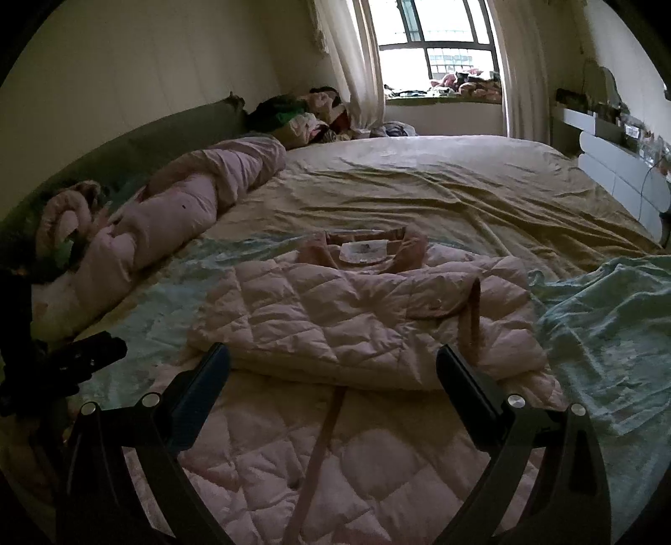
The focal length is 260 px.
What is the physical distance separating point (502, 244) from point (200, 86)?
2.275 metres

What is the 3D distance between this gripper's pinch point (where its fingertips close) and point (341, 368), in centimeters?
13.5

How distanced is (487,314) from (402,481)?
20.7cm

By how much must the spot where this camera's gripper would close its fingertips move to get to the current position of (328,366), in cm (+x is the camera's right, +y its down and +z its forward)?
(-0.7, 5.8, 12.6)

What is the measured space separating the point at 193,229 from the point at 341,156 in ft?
2.615

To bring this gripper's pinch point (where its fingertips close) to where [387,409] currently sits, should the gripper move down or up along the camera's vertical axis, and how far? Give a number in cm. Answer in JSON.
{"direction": "down", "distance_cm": 9.9}

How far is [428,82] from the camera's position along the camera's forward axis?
6.883 ft

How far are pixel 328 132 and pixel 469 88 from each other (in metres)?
1.484

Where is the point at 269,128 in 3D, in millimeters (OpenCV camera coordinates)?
(-479, -1089, 1639)

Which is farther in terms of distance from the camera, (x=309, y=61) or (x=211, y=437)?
(x=309, y=61)

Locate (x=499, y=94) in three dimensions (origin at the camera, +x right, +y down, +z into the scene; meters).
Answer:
(1.542, -1.697, 1.576)

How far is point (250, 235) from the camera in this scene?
69.3 cm

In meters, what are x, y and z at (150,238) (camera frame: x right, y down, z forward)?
(-0.570, -0.114, 0.644)

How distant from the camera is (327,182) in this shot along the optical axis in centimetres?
89.4

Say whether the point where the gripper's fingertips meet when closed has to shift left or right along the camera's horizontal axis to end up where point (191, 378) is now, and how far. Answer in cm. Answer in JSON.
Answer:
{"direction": "left", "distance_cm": 5.6}

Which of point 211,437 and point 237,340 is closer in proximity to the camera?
point 211,437

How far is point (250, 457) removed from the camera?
20.3 centimetres

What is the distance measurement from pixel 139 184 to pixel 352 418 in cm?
112.3

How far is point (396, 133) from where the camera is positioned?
195.9 cm

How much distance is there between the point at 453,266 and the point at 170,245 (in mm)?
808

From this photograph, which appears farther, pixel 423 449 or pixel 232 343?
pixel 232 343

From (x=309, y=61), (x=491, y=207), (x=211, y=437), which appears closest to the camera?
(x=211, y=437)

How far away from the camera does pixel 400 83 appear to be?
2.240 metres

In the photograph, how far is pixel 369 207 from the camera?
0.646 metres

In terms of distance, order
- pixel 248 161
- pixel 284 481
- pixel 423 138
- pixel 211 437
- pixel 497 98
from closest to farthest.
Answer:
pixel 284 481 < pixel 211 437 < pixel 248 161 < pixel 423 138 < pixel 497 98

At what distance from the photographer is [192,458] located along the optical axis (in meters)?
0.199

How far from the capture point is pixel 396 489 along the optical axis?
160 millimetres
